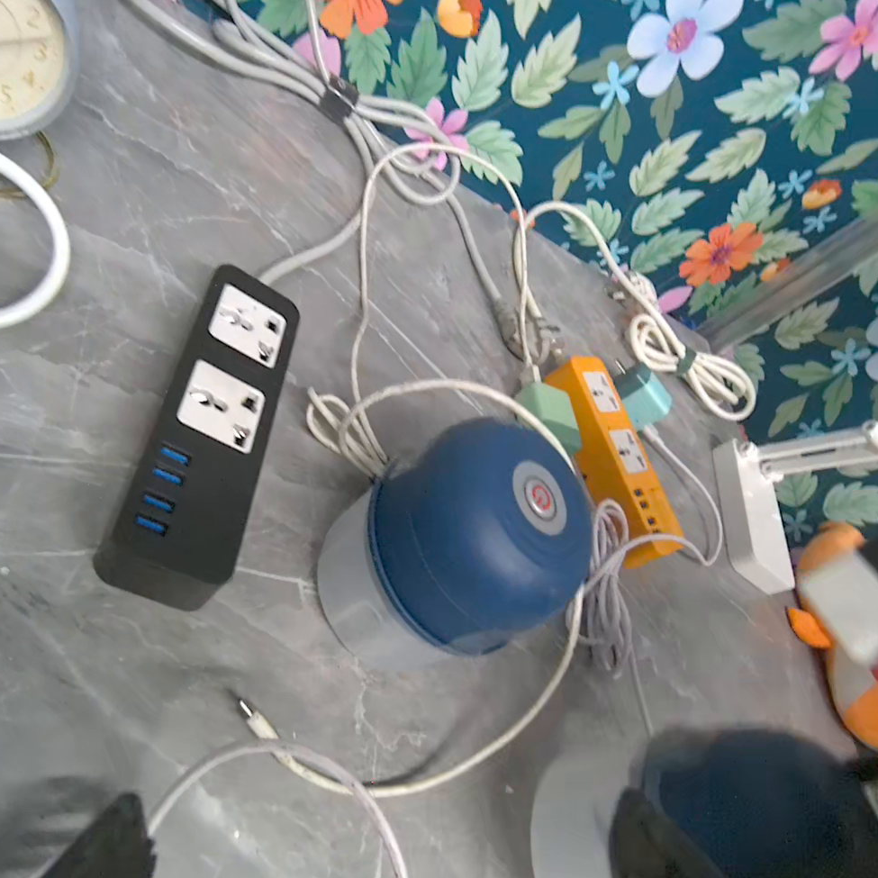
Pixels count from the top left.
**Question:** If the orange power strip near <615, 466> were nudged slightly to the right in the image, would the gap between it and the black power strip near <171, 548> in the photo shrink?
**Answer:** No

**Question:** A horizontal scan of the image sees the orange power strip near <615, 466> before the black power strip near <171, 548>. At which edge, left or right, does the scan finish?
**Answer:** Left

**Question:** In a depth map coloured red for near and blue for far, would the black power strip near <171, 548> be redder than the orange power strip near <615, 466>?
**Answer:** Yes

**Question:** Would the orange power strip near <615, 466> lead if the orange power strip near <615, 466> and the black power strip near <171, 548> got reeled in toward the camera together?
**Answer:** No

